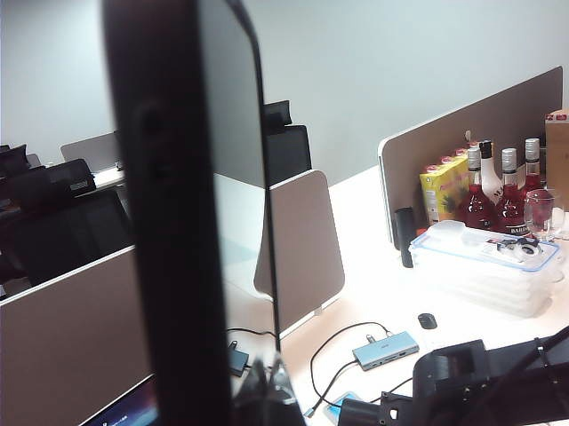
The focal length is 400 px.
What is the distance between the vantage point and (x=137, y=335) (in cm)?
69.9

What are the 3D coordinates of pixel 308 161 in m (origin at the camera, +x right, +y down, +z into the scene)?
(0.106, -0.347, 2.679)

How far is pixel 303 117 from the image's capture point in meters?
3.352

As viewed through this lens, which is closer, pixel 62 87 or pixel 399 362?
pixel 399 362

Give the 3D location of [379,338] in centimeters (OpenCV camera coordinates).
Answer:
(18.5, 26.5, 86.0)

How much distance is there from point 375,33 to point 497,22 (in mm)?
774

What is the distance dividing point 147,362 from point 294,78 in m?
2.900

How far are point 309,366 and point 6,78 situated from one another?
3.636 metres

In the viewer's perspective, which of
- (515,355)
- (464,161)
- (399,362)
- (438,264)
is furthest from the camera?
(464,161)

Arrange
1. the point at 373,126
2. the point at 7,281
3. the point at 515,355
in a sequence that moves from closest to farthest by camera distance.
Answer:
the point at 515,355 → the point at 7,281 → the point at 373,126

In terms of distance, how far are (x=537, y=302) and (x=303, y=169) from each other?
1.956 metres

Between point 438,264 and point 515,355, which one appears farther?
point 438,264

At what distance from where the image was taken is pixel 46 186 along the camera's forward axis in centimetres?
193.0

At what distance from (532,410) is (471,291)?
0.672 metres

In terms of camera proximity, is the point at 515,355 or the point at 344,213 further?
the point at 344,213

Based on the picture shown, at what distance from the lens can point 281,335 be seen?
92.8cm

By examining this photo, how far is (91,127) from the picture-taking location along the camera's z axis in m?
3.569

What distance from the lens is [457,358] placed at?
0.307 meters

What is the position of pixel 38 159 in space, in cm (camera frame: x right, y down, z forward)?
(-213.0, -46.1, 340.9)

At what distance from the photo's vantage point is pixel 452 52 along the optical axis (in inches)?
89.10

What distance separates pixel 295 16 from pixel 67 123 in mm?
2132

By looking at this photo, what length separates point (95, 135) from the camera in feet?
11.763

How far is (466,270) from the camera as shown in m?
0.880
